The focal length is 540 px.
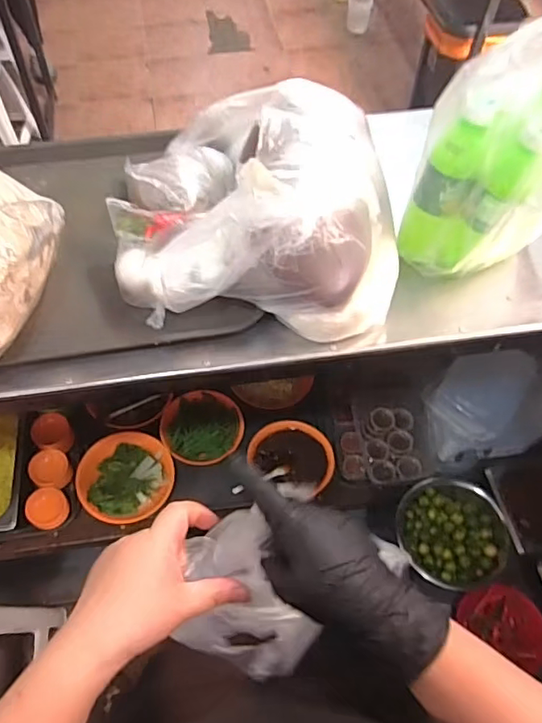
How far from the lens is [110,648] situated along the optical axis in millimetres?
337

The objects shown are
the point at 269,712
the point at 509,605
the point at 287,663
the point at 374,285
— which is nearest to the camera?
the point at 269,712

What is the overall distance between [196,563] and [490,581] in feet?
2.25

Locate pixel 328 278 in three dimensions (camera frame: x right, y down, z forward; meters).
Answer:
(0.052, -0.075, 0.515)

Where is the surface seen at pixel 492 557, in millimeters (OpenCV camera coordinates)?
(379, 340, 922)

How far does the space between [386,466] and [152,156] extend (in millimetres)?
622

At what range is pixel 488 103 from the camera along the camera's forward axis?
540 mm

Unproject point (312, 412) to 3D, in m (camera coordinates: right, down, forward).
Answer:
(0.081, 0.105, 1.072)

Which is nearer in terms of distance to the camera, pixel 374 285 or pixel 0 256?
pixel 0 256

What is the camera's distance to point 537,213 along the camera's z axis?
0.57 meters

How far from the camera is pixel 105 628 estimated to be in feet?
1.12

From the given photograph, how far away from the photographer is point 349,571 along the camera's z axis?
0.36 meters

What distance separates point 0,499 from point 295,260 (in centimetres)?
72.8

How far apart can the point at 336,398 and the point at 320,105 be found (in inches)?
22.95

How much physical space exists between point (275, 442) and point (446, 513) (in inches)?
13.22

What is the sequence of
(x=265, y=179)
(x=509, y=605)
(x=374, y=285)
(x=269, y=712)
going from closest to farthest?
(x=269, y=712) < (x=265, y=179) < (x=374, y=285) < (x=509, y=605)

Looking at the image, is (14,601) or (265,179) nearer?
(265,179)

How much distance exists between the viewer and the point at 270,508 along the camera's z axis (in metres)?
0.39

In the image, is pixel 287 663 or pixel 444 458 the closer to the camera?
pixel 287 663

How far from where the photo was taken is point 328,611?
1.162 ft

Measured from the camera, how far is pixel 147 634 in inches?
13.80

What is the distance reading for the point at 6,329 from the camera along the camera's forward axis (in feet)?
1.59

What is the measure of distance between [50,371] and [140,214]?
19.3cm
